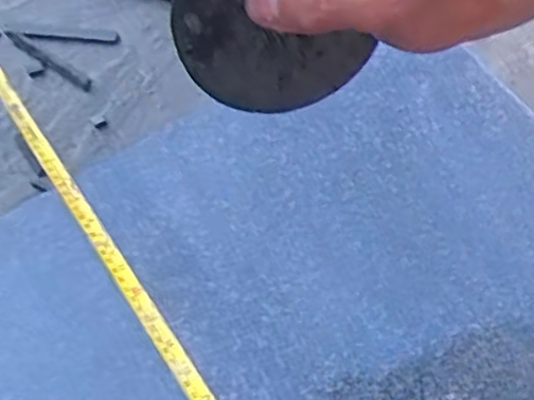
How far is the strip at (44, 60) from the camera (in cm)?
106.5
